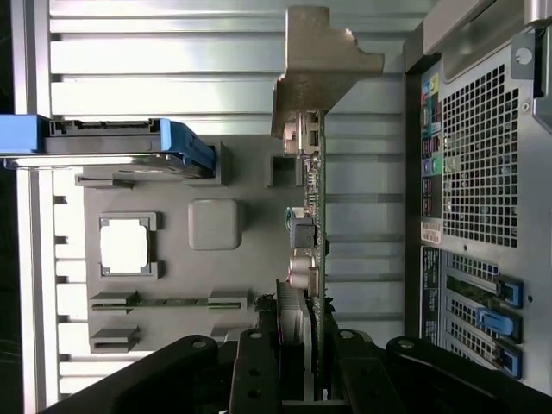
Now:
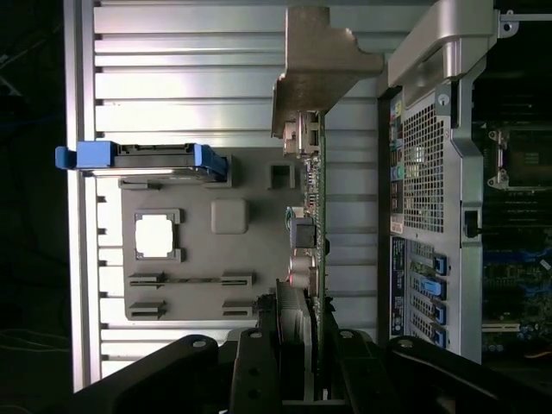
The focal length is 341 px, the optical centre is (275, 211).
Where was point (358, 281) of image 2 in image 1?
[378, 301]
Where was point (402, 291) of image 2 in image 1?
[435, 314]
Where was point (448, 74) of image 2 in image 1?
[533, 18]
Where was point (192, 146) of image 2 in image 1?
[158, 122]
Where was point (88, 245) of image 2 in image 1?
[43, 256]
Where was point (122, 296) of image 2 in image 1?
[85, 320]
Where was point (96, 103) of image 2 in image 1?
[52, 79]
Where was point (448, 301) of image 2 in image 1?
[525, 345]
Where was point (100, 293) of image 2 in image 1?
[58, 317]
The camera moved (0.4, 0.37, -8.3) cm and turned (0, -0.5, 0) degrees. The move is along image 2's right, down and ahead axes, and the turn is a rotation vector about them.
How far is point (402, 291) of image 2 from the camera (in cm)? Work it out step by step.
In image 1: (435, 314)
Lens distortion: small
Corrected for the turn = (435, 314) rotated by (0, 0.5, 0) degrees = (439, 314)
Shift in x = 439 - 402 = 37 px
Pixels from centre = 439 - 275 = 164 px
Depth = (focal length * move right - pixels from centre * move ahead) / shift = (341 * 0.4 - 164 * (-8.3)) / 37 = (136.4 - (-1361.2)) / 37 = 1497.6 / 37 = 40.5 cm
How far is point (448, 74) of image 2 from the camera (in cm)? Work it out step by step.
In image 1: (533, 18)
Lens distortion: small
Corrected for the turn = (533, 18) rotated by (0, 0.5, 0) degrees = (538, 17)
Shift in x = 538 - 448 = 90 px
Pixels from centre = 538 - 275 = 263 px
Depth = (focal length * move right - pixels from centre * move ahead) / shift = (341 * 0.4 - 263 * (-8.3)) / 90 = (136.4 - (-2182.9)) / 90 = 2319.3 / 90 = 25.8 cm
